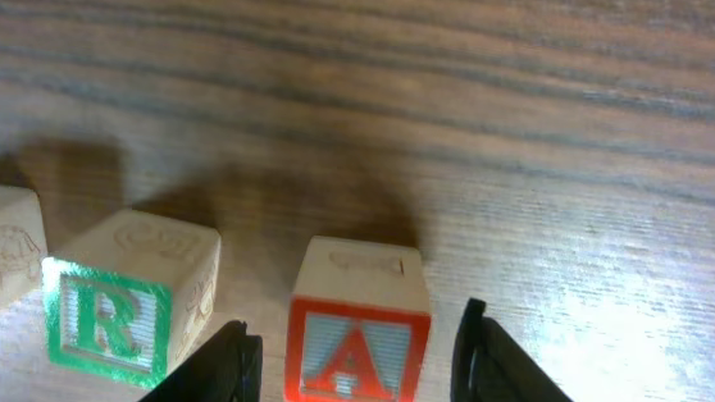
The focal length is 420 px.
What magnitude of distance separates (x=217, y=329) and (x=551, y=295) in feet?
0.323

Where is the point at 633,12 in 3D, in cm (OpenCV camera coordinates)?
(6.1, -4.2, 9.5)

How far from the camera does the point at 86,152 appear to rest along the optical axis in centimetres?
11.1

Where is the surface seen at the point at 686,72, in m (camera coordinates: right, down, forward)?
(0.075, -0.030, 0.098)

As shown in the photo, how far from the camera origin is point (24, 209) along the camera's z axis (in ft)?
0.364

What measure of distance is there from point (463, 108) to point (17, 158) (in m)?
0.124

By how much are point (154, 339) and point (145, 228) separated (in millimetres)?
31

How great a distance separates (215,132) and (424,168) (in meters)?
0.055

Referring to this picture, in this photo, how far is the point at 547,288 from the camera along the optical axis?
117mm

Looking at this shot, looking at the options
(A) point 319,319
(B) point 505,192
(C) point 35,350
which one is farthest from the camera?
(C) point 35,350

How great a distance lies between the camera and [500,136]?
0.105 meters

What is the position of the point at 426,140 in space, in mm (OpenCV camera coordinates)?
(17, -15, 106)

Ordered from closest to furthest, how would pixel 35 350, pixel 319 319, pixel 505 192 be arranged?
pixel 319 319, pixel 505 192, pixel 35 350

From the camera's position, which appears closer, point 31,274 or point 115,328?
point 115,328

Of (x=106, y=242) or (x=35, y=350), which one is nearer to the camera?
(x=106, y=242)

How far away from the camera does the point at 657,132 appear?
0.337 feet

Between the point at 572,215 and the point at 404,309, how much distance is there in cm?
5.4

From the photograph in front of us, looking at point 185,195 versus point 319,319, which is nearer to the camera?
point 319,319

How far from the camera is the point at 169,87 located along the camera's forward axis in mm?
104

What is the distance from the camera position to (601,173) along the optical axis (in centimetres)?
10.7

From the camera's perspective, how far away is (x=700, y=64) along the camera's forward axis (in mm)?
98

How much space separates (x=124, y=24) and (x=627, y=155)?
129 millimetres

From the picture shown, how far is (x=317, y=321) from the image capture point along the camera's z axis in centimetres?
8.8
